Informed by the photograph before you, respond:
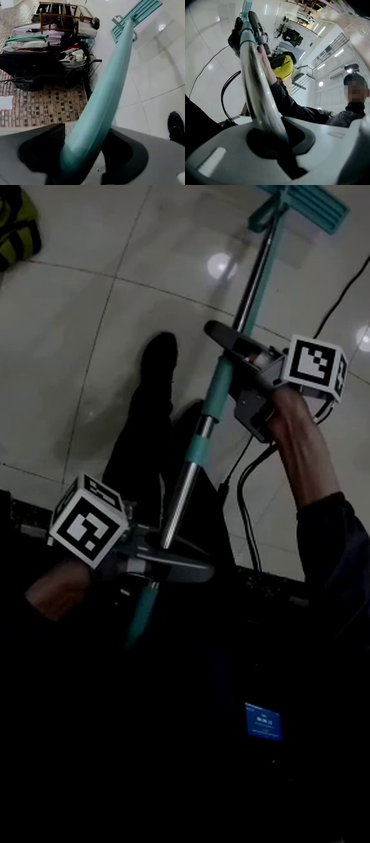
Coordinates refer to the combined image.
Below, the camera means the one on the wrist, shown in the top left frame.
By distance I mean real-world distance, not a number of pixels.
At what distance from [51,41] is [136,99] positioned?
1522 millimetres

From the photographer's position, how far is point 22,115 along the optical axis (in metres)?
0.81

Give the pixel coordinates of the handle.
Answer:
(104, 90)

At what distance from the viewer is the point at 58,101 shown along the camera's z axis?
3.548 feet

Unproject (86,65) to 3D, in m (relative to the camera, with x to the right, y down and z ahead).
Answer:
(-0.084, -0.378, 1.075)

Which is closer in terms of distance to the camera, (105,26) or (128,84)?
(128,84)

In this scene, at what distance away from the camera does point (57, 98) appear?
1087 mm

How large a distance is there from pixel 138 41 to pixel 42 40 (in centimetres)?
105.9

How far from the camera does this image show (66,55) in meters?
0.94

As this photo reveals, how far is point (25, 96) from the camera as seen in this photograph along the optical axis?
2.948ft

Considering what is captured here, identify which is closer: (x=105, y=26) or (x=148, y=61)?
(x=148, y=61)

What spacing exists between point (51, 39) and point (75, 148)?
158.2cm

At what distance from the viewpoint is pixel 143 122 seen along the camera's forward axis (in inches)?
22.71

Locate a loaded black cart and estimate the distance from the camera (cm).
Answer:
[42, 57], 74.2 cm

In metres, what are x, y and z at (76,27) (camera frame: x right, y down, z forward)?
(-0.188, -0.894, 0.892)

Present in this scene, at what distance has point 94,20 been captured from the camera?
857mm

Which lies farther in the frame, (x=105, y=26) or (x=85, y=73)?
(x=85, y=73)

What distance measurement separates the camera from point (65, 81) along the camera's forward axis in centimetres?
91.8

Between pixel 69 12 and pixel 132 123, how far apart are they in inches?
95.08
